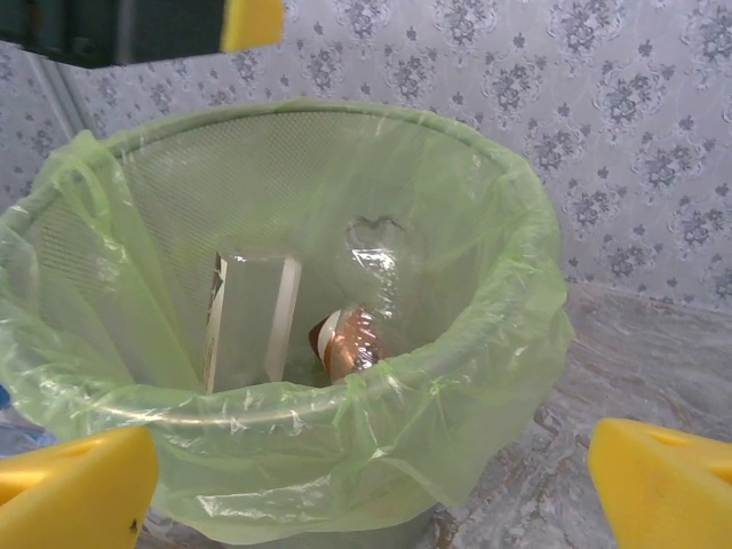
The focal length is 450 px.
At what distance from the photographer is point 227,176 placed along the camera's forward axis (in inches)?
12.97

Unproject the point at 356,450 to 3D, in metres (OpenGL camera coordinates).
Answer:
(-0.003, -0.053, -0.136)

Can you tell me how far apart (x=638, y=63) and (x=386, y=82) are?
0.265 metres

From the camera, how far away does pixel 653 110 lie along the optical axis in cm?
44.5

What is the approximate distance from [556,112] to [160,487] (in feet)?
1.636

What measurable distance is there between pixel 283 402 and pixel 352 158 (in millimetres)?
231

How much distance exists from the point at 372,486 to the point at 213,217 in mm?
253

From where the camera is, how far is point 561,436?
1.371 feet

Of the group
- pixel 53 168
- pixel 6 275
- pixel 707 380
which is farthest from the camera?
pixel 707 380

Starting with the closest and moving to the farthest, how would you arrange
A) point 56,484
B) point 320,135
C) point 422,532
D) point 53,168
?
point 56,484
point 53,168
point 320,135
point 422,532

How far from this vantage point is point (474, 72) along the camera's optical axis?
49.0 centimetres

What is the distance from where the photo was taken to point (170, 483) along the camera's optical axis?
14.1 cm

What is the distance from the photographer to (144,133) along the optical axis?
0.948 ft

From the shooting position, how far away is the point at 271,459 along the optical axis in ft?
0.445

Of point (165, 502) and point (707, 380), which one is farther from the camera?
point (707, 380)

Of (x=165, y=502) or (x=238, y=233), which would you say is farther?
(x=238, y=233)

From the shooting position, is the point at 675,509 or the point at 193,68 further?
the point at 193,68

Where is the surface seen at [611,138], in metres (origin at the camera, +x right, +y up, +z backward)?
(0.262, 0.146, -0.477)

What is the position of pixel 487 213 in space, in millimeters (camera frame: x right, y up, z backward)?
(68, 35, -252)

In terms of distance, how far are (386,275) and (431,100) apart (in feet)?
0.944

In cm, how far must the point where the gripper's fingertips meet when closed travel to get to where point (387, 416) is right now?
4.2

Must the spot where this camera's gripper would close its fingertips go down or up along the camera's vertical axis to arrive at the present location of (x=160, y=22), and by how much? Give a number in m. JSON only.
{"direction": "up", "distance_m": 0.120}

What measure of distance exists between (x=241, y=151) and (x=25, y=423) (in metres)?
0.372

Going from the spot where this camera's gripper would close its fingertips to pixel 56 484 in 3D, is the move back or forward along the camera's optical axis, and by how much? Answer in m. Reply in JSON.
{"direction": "back", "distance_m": 0.026}

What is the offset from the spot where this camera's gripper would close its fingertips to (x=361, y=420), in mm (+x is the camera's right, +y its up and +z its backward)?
(-3, -8, -41)

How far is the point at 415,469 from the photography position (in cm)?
14.1

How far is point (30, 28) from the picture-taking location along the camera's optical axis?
0.148 meters
